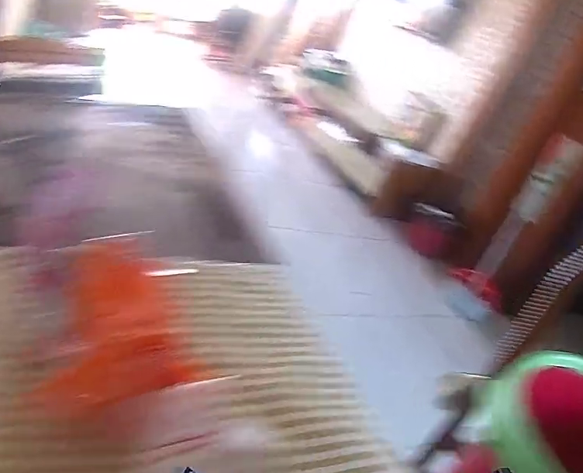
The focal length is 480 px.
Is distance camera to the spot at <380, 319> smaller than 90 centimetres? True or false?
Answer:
False
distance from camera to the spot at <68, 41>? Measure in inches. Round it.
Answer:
70 inches
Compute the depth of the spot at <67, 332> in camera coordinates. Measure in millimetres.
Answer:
247 millimetres
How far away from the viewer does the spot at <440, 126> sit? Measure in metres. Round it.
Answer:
2.77 metres
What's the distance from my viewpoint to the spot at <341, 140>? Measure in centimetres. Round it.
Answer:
295 centimetres
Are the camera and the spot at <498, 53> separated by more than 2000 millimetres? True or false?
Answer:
True
